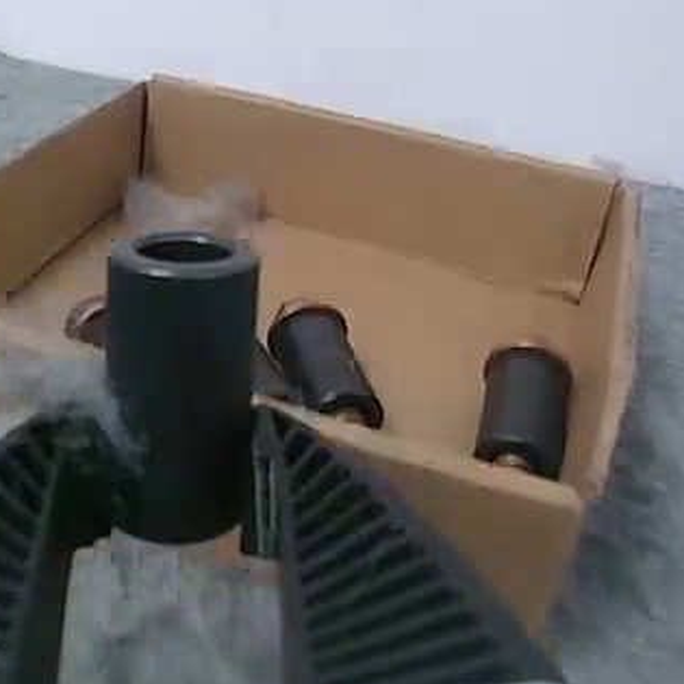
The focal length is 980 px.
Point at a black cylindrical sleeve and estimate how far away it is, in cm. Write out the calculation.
Pixel: (183, 376)
Endpoints: (171, 544), (184, 231)
Size in pixels = √((184 - 171)² + (544 - 231)²) = 313 px
Actual size ≈ 3.8 cm
Depth = focal length · actual size / size in pixels = 980 · 3.8 / 313 = 11.9 cm
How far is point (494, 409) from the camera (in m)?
0.220
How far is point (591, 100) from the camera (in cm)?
39.3
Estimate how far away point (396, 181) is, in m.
0.304
